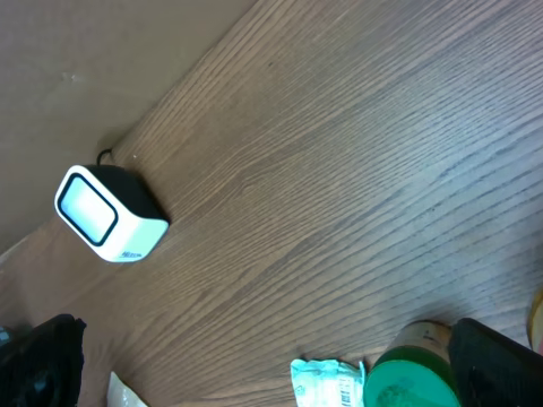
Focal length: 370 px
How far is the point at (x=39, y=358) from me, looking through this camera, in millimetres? 77 mm.
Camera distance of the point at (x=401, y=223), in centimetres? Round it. 32 cm.
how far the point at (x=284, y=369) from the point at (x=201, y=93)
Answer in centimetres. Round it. 33 cm.
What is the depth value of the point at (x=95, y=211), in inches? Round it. 18 in.
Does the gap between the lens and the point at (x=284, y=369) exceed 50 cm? No.
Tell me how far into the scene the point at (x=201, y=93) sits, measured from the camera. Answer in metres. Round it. 0.45 m.
